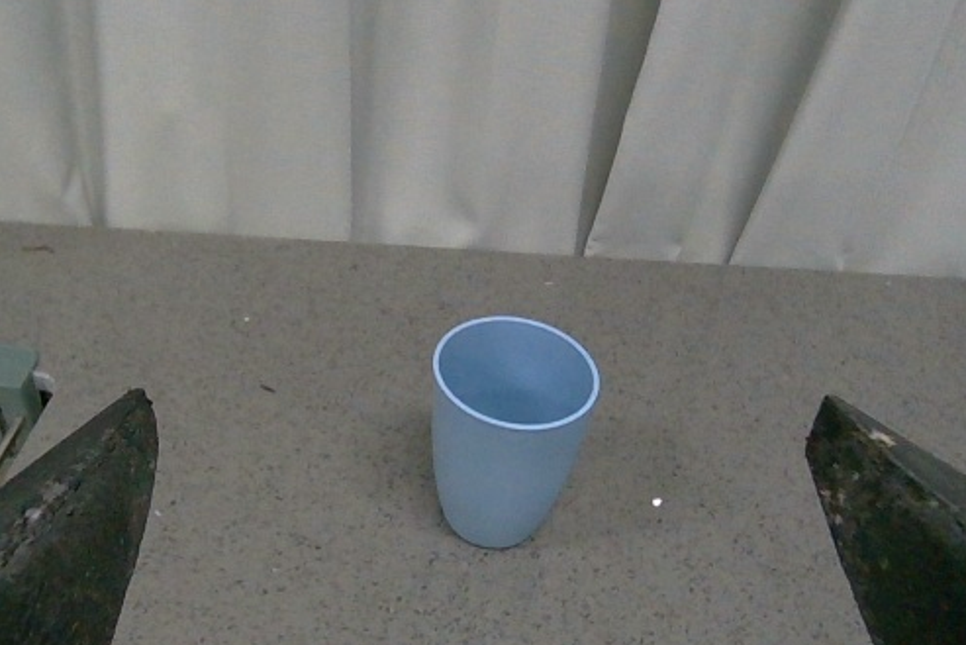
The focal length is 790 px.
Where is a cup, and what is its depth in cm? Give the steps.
Position in the image: (516, 383)
Opposite edges: (511, 546), (517, 319)
Apparent size = sqrt((517 - 511)**2 + (546 - 319)**2) = 227 px
Real size ~ 11.7 cm
Depth = focal length * real size / apparent size = 790 * 11.7 / 227 = 40.7 cm
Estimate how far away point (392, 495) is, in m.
0.440
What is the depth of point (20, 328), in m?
0.548
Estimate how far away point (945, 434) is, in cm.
51.0
